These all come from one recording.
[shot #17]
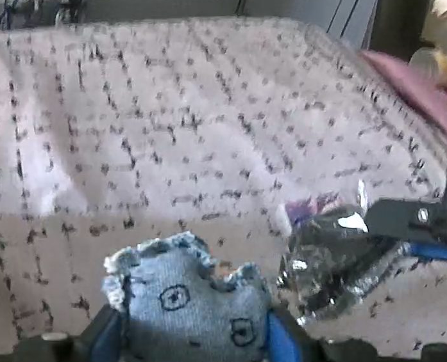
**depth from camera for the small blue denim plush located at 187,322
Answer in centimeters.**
Approximately 13.0 centimetres.

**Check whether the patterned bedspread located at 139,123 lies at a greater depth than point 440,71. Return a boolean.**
false

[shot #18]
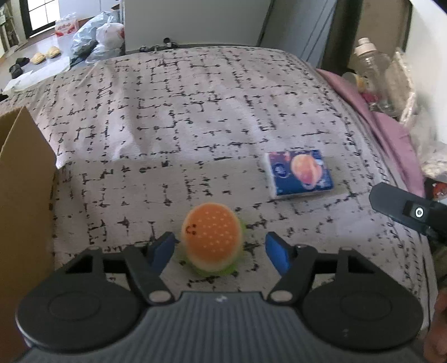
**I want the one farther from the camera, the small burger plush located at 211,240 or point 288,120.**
Farther: point 288,120

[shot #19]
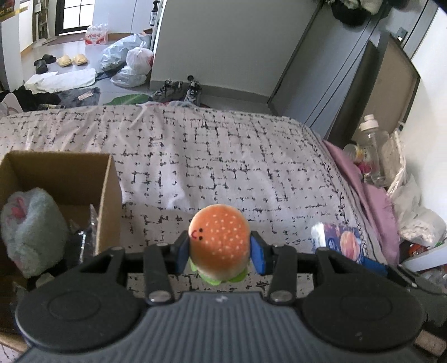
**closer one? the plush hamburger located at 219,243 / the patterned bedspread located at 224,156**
Going with the plush hamburger.

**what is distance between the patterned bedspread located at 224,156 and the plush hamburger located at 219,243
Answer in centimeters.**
I get 26.6 centimetres.

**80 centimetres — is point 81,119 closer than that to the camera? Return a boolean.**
true

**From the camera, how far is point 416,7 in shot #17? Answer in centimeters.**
Approximately 63.0 centimetres.

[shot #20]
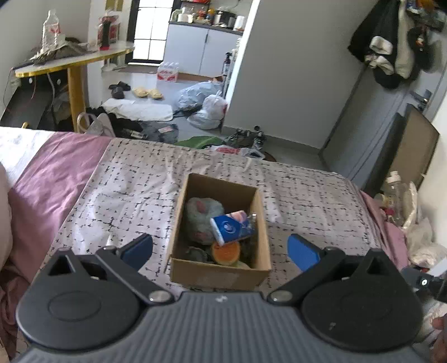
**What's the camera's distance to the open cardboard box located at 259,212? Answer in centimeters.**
Roughly 39.9 centimetres.

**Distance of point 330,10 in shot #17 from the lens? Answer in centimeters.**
The depth is 129.1 centimetres.

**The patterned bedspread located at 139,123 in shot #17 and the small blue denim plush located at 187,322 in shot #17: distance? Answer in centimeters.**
28.7 centimetres

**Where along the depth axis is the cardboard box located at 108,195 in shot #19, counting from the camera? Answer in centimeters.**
It's 17.4 centimetres away.

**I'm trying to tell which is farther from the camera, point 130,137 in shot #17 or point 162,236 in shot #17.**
Point 130,137 in shot #17 is more distant.

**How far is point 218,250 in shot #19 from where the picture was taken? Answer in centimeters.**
Point 218,250 in shot #19 sits about 12.6 centimetres away.

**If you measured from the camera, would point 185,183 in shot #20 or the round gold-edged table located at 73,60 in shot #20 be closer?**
Point 185,183 in shot #20 is nearer.

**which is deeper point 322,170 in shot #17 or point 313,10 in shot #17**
Point 313,10 in shot #17, by depth.

